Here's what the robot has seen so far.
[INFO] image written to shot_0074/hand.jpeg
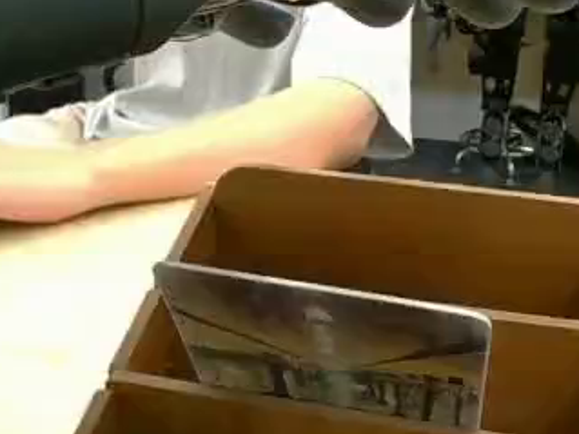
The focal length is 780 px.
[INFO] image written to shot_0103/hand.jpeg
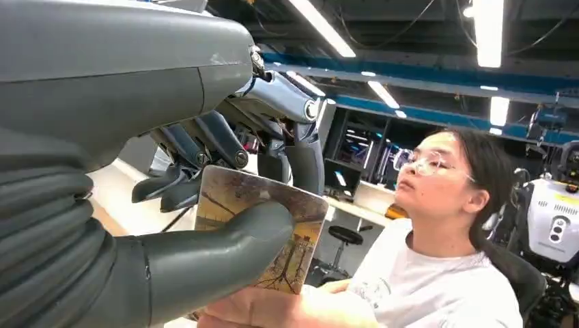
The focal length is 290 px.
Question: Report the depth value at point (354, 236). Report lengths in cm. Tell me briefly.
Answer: Estimated at 252.3cm.

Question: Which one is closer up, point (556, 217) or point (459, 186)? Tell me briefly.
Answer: The closer one is point (459, 186).

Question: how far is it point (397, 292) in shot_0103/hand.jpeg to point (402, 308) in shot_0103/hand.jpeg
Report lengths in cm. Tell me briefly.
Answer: About 4.1cm.

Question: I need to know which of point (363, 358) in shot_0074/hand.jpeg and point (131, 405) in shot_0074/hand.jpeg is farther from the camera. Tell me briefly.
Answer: I think point (131, 405) in shot_0074/hand.jpeg.

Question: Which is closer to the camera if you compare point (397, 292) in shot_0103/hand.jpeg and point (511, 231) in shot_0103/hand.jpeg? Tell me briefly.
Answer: I'd say point (397, 292) in shot_0103/hand.jpeg.

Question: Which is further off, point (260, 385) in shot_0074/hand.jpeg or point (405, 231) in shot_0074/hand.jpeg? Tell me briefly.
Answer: It's point (405, 231) in shot_0074/hand.jpeg.

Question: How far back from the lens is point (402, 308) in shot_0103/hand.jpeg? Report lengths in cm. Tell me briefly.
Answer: Its depth is about 59.0cm.

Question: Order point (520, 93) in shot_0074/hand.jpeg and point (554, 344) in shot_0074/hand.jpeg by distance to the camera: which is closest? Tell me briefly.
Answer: Point (554, 344) in shot_0074/hand.jpeg is closest.

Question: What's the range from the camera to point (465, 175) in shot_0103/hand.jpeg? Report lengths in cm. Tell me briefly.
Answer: 59.6cm, roughly.

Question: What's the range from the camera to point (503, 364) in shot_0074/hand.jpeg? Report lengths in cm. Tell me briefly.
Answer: Depth: 14.3cm.

